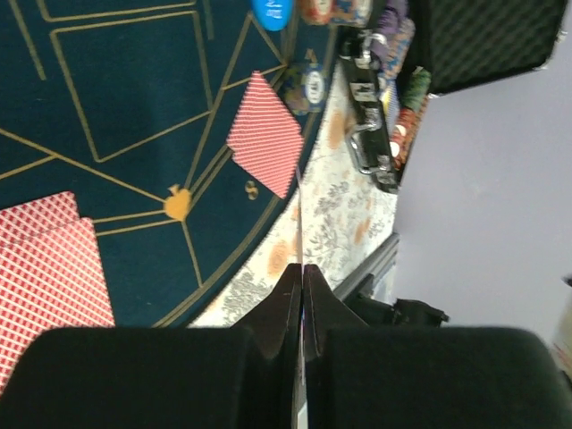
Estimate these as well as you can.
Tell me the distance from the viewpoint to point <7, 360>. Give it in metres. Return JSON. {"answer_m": 0.178}
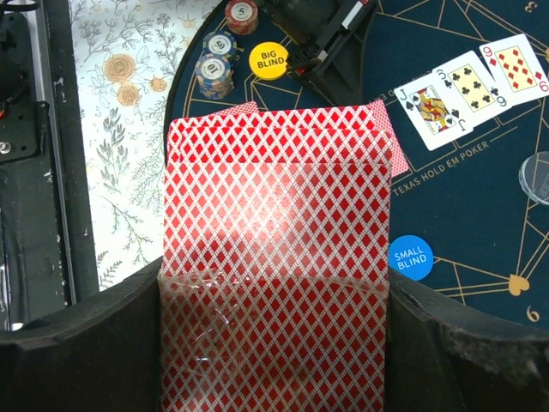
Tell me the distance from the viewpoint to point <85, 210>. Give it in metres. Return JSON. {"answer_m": 0.425}
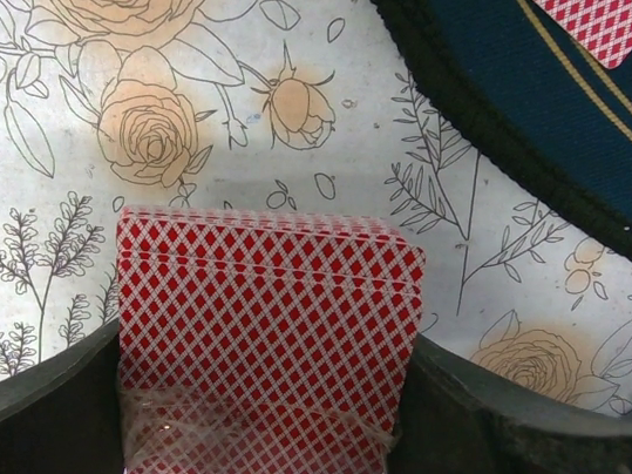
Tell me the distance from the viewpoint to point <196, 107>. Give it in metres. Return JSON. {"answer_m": 0.129}
